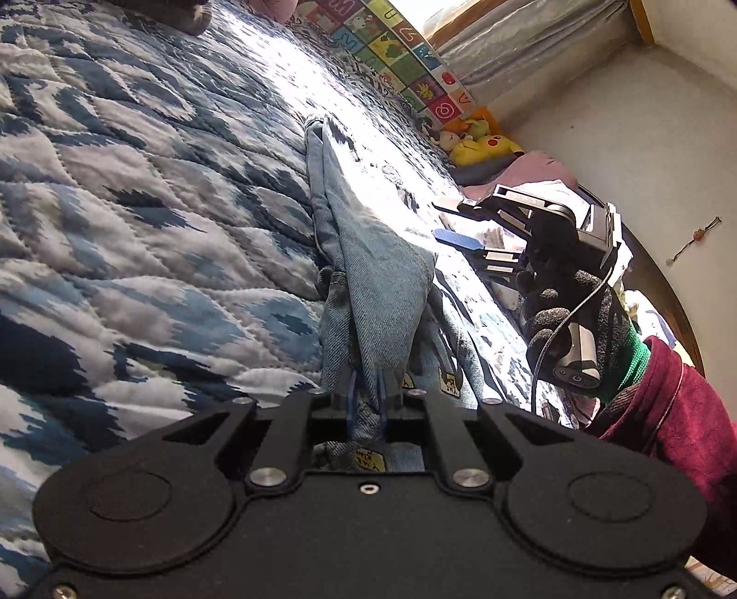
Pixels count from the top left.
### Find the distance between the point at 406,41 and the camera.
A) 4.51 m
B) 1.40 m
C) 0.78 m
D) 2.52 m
B)

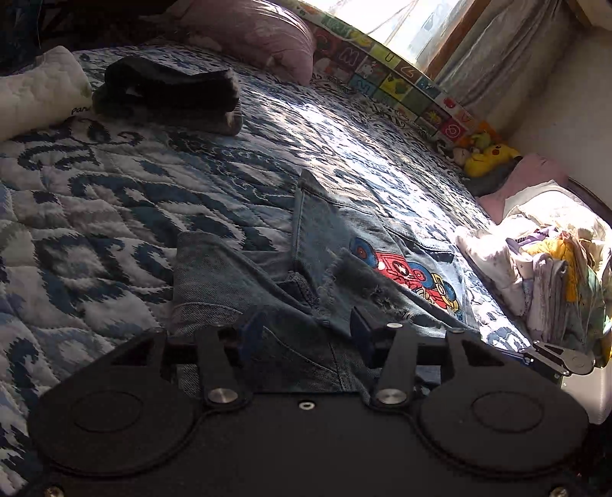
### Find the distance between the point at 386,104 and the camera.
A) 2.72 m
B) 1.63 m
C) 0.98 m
B)

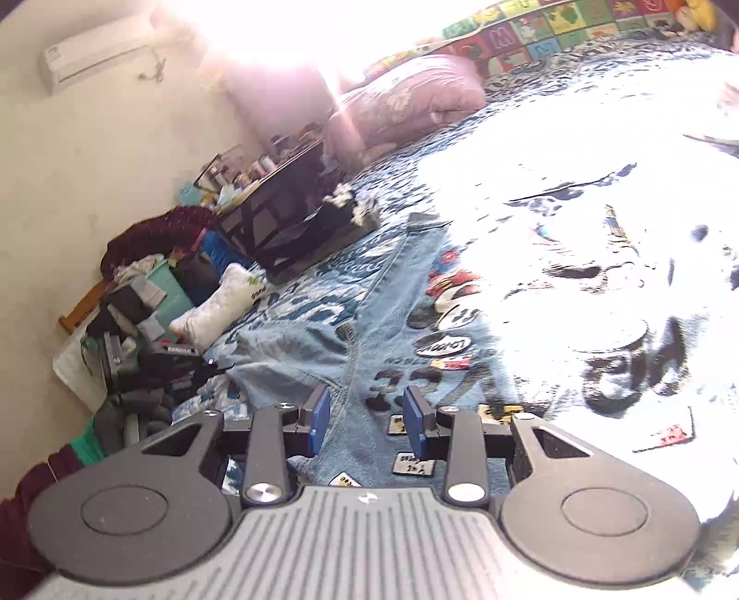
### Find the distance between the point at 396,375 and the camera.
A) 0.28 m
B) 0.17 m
A)

